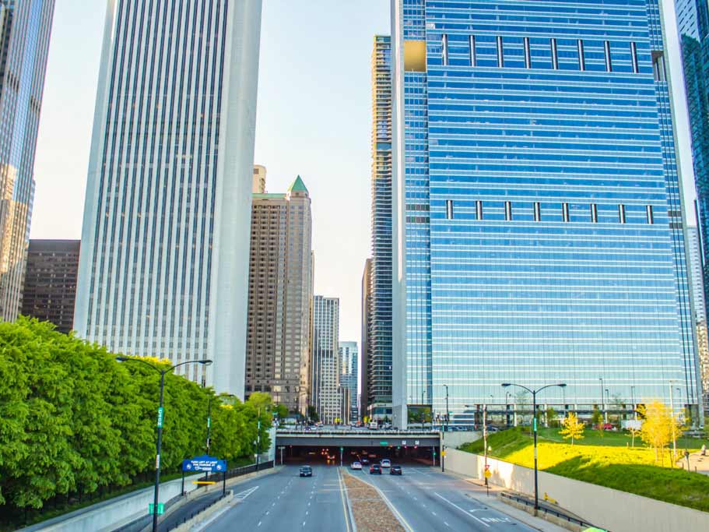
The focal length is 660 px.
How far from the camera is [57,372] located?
33378mm

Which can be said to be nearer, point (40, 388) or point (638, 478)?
point (40, 388)

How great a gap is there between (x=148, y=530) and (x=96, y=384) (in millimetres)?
9309

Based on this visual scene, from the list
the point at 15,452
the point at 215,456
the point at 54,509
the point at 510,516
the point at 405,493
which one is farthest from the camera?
the point at 215,456

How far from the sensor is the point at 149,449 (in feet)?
163

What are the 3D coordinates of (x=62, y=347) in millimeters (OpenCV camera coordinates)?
(-16699, 4674, 37196)

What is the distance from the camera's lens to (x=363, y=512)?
48115 millimetres

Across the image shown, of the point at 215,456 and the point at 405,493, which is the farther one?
the point at 215,456

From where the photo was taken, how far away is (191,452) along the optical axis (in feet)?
217

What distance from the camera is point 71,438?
37640 millimetres

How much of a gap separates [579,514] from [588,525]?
8582mm

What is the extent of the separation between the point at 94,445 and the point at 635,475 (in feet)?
116

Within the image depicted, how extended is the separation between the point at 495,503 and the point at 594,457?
929 cm

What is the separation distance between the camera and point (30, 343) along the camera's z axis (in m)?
32.0

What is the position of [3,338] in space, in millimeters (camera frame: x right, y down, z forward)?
(-17170, 3539, 31749)

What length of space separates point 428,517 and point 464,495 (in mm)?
19018

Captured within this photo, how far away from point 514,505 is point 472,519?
33.1 feet

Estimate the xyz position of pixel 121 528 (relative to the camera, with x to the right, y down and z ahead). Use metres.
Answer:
(-14.12, 15.90, 39.49)

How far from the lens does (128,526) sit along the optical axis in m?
40.1

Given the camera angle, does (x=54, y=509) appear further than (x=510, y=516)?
No

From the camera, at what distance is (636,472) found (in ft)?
150

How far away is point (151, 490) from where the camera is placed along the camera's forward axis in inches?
1972

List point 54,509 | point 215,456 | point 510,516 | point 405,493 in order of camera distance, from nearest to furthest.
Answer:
point 54,509
point 510,516
point 405,493
point 215,456
